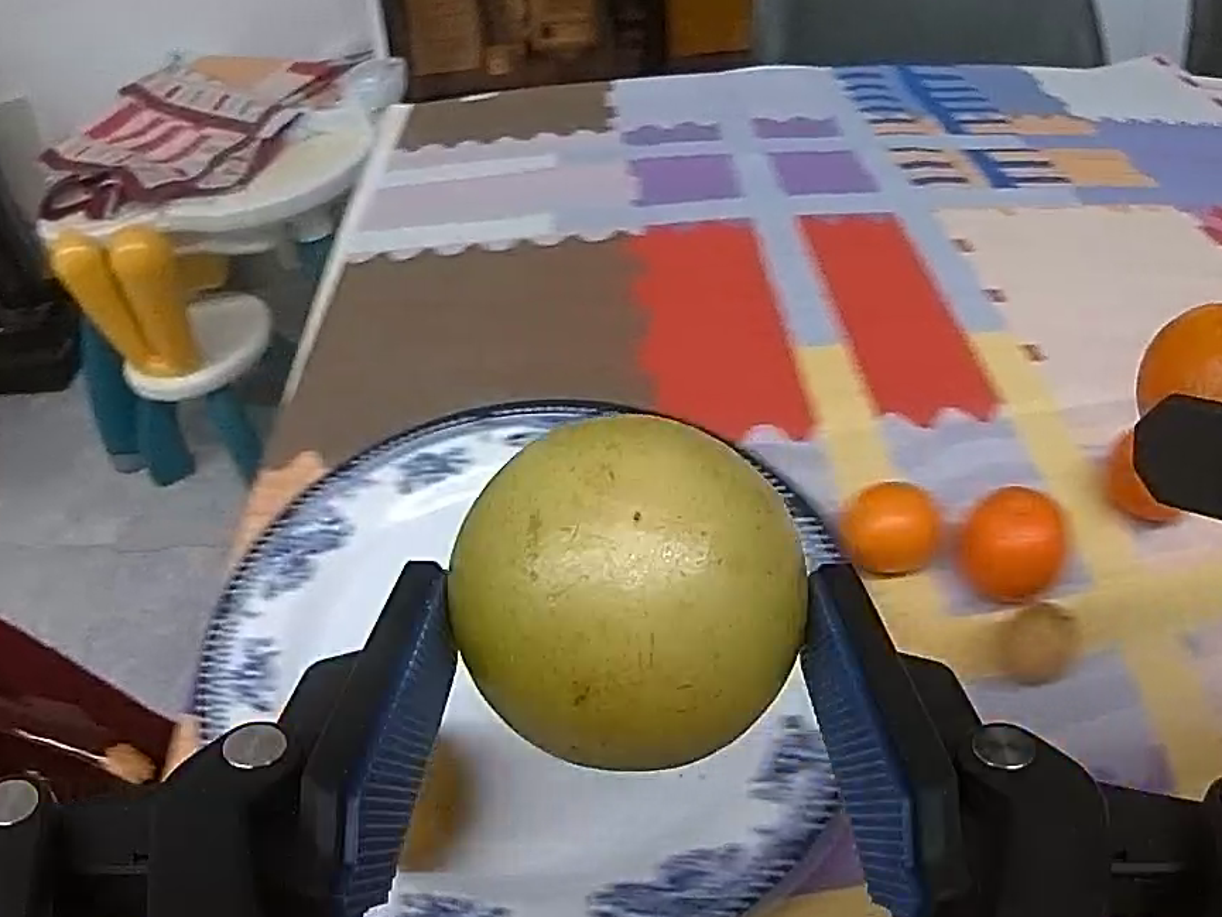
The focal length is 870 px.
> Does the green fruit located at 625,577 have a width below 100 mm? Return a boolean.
true
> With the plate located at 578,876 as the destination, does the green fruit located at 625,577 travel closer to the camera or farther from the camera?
farther
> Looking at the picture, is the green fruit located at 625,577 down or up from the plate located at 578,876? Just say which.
up
